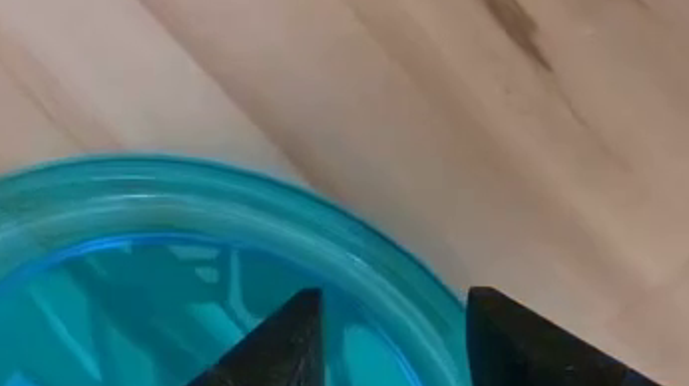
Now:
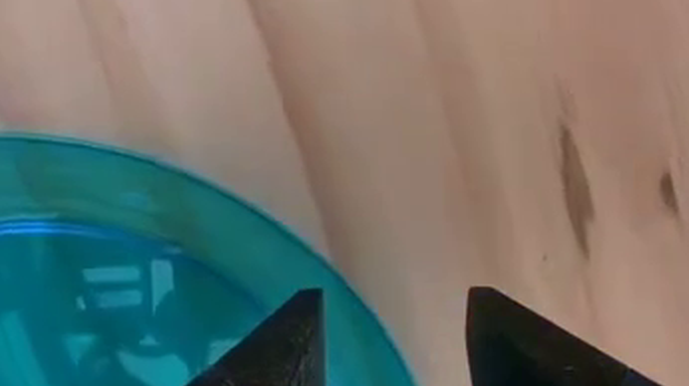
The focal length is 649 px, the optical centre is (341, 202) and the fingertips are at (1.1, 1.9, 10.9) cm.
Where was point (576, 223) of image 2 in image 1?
[522, 42]
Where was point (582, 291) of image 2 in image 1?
[563, 106]
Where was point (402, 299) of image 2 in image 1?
[410, 217]
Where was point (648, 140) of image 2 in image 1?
out of view
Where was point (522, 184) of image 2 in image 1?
[451, 31]
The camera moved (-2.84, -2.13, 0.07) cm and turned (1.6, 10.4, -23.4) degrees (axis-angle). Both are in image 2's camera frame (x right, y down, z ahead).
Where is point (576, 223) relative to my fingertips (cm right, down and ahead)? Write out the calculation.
Same point in image 1: (522, 42)
Lens distortion: small
Corrected for the turn = (522, 42) rotated by (-1.6, -10.4, 23.4) degrees = (445, 125)
Disparity in x = 445 − 576 = -131 px
Pixels from centre = 445 − 341 = 104 px
Depth = (focal length × move right − pixels from centre × move ahead) ÷ disparity = (649 × (-2.84) − 104 × 0.07) ÷ (-131) = (-1843.16 − 7.28) ÷ (-131) = -1850.44 ÷ (-131) = 14.1 cm
Right of the camera = (x − centre x) × depth ÷ focal length = (576 − 341) × 14.1 ÷ 649 = 5.1 cm
Down from the camera = (y − centre y) × depth ÷ focal length = (223 − 202) × 14.1 ÷ 649 = 0.5 cm
Offset = (right, down, depth) − fingertips = (5.1, 0.5, 14.1) − (1.1, 1.9, 10.9) = (4.0, -1.4, 3.2) cm
Between the fingers? no
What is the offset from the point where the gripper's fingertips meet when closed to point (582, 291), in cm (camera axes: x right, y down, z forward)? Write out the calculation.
Same point in image 1: (563, 106)
Lens distortion: small
Corrected for the turn = (563, 106) rotated by (-1.6, -10.4, 23.4) degrees = (455, 196)
Disparity in x = 455 − 582 = -127 px
Pixels from centre = 455 − 341 = 114 px
Depth = (focal length × move right − pixels from centre × move ahead) ÷ disparity = (649 × (-2.84) − 114 × 0.07) ÷ (-127) = (-1843.16 − 7.98) ÷ (-127) = -1851.14 ÷ (-127) = 14.6 cm
Right of the camera = (x − centre x) × depth ÷ focal length = (582 − 341) × 14.6 ÷ 649 = 5.4 cm
Down from the camera = (y − centre y) × depth ÷ focal length = (291 − 202) × 14.6 ÷ 649 = 2.0 cm
Offset = (right, down, depth) − fingertips = (5.4, 2.0, 14.6) − (1.1, 1.9, 10.9) = (4.3, 0.1, 3.7) cm
Between the fingers? no
